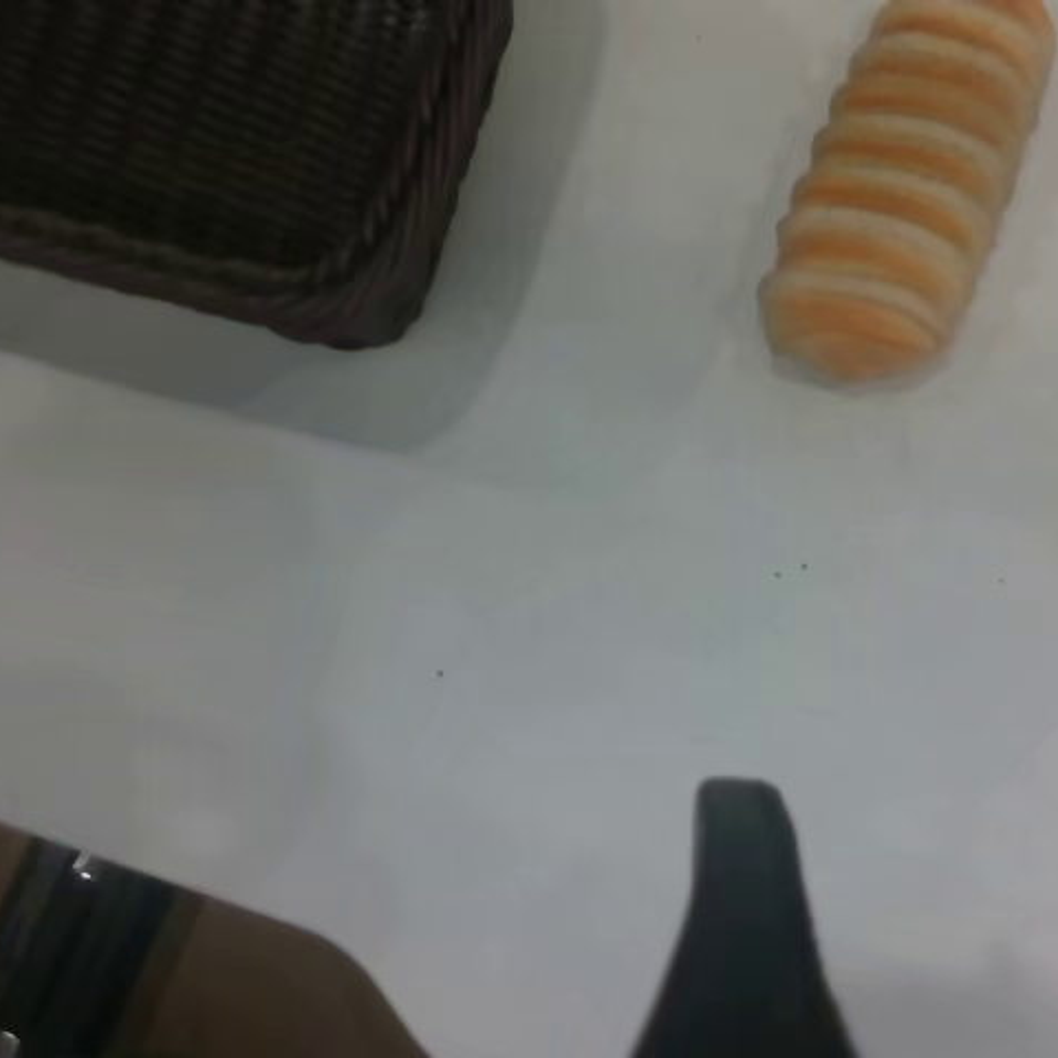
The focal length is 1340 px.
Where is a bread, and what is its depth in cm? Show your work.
Position in the image: (911, 188)
Opposite edges: (814, 143), (1002, 218)
Apparent size = √((1002 - 814)² + (218 - 143)²) = 202 px
Physical size ≈ 6.3 cm
Distance = focal length × physical size / apparent size = 1340 × 6.3 / 202 = 41.8 cm
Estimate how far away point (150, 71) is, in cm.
48.5
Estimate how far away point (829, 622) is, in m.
0.416
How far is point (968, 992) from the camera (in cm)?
38.0
